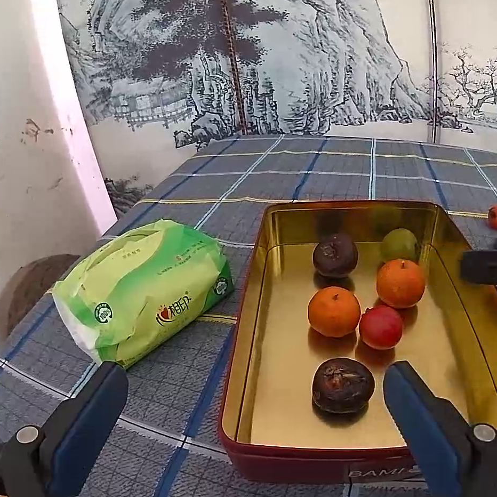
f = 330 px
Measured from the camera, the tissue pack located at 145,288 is 23 cm away.
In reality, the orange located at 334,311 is 4 cm wide.
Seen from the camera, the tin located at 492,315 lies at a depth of 18 cm.
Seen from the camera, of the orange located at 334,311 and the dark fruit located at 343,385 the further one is the orange.
